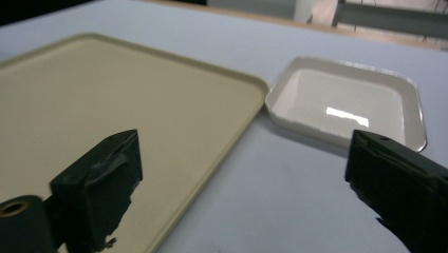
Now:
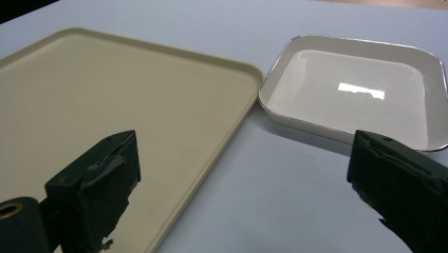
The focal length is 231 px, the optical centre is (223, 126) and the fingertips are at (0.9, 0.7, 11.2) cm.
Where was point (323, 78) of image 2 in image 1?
[319, 93]
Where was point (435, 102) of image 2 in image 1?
[411, 119]
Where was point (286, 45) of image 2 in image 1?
[288, 63]
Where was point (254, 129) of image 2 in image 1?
[259, 131]
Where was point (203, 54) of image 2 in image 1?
[213, 64]
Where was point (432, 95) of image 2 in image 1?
[409, 114]
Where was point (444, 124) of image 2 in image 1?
[418, 135]
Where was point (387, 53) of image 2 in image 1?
[373, 77]
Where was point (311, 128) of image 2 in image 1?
[311, 131]
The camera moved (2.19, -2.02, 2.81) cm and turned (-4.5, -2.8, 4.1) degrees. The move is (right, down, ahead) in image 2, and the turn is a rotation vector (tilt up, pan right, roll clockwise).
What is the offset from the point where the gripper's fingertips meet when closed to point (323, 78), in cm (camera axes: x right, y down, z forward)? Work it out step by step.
Same point in image 1: (319, 93)
Lens distortion: small
Corrected for the turn = (319, 93) rotated by (4.5, 2.8, -4.1) degrees = (331, 66)
Disparity in y = 66 - 78 = -12 px
Pixels from centre = 66 - 126 = -60 px
Depth = (focal length × move down - pixels from centre × move ahead) / disparity = (231 × (-2.02) - (-60) × 2.81) / (-12) = (-466.62 - (-168.6)) / (-12) = -298.02 / (-12) = 24.8 cm
Right of the camera ≈ 10.9 cm
Down from the camera ≈ -5.2 cm
Offset = (right, down, depth) - fingertips = (10.9, -5.2, 24.8) - (0.9, 0.7, 11.2) = (10.0, -5.9, 13.6) cm
If I closed now, would that point be between the fingertips? no
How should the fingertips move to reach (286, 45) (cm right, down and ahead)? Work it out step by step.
Same point in image 1: (288, 63)
Lens distortion: small
Corrected for the turn = (288, 63) rotated by (4.5, 2.8, -4.1) degrees = (297, 37)
Disparity in x = 297 - 286 = 11 px
Pixels from centre = 297 - 223 = 74 px
Depth = (focal length × move right - pixels from centre × move ahead) / disparity = (231 × 2.19 - 74 × 2.81) / 11 = (505.89 - 207.94) / 11 = 297.95 / 11 = 27.1 cm
Right of the camera = (x - centre x) × depth / focal length = (286 - 223) × 27.1 / 231 = 7.4 cm
Down from the camera = (y - centre y) × depth / focal length = (45 - 126) × 27.1 / 231 = -9.5 cm
Offset = (right, down, depth) - fingertips = (7.4, -9.5, 27.1) - (0.9, 0.7, 11.2) = (6.5, -10.2, 15.9) cm
If I closed now, would that point be between the fingertips? no
